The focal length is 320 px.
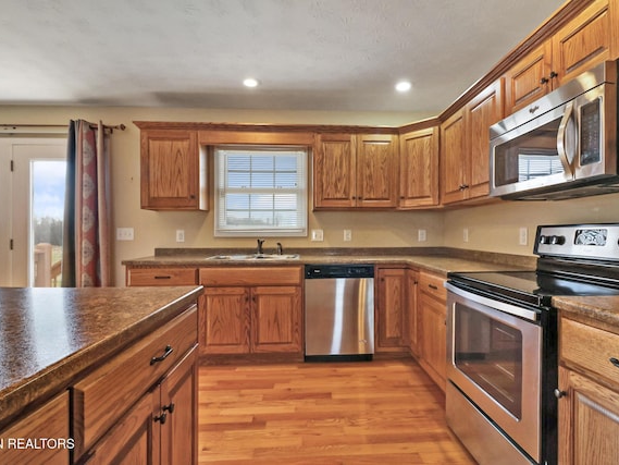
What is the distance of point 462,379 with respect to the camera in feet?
5.52

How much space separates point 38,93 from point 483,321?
4077 millimetres

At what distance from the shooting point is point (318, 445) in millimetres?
1722

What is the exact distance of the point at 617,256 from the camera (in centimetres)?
139

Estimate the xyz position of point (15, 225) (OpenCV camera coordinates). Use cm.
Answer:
(-293, -7, 339)

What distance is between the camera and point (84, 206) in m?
3.16

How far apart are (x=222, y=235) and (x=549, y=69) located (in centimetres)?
290

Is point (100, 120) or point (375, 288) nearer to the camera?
point (375, 288)

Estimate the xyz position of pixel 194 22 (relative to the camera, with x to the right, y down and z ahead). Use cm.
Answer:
(-71, -131, 205)

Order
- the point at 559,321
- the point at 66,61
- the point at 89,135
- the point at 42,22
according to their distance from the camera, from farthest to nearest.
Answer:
the point at 89,135 > the point at 66,61 > the point at 42,22 > the point at 559,321

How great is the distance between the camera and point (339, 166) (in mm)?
3066

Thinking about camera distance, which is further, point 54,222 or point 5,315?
point 54,222

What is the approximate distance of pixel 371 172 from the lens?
3.07 m

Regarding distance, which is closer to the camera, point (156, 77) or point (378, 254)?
point (156, 77)

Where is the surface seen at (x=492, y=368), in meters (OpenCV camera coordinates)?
(0.86, 0.64, 1.48)

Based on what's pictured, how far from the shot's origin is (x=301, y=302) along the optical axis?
280 cm

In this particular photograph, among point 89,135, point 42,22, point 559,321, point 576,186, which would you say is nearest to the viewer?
point 559,321

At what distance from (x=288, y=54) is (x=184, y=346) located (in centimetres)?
211

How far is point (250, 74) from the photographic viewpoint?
8.79ft

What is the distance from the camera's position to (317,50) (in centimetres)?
231

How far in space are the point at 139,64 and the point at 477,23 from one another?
7.98ft

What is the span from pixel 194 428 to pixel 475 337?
53.6 inches

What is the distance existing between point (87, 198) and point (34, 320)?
8.97 feet
